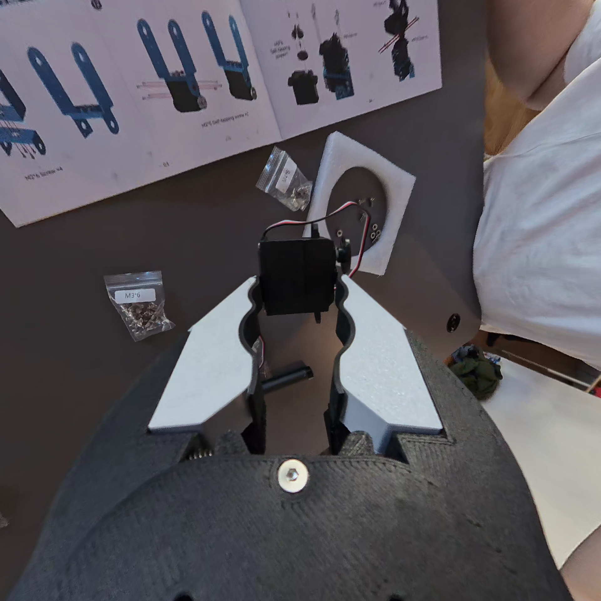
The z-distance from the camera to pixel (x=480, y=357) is 259.0 cm.
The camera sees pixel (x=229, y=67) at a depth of 18.6 cm.
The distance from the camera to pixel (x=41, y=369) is 19.6 cm.
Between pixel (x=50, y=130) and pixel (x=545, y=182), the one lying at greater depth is pixel (x=545, y=182).
